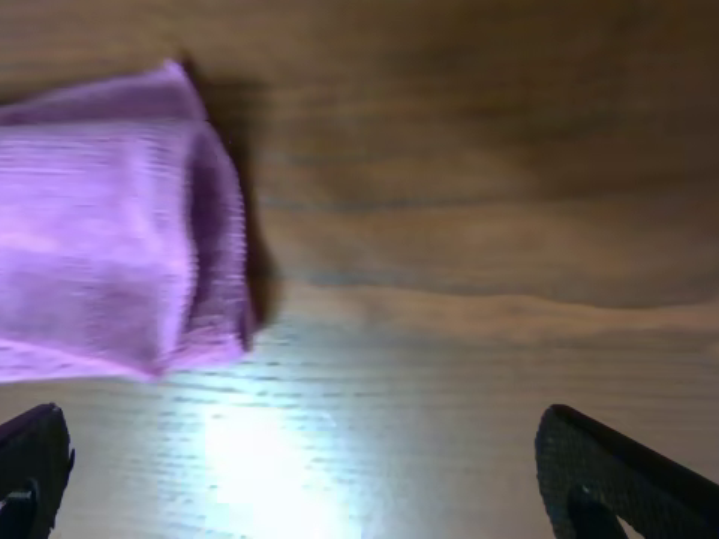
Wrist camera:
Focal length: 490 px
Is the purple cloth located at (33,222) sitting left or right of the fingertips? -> left
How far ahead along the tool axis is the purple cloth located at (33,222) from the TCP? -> about 8.1 centimeters
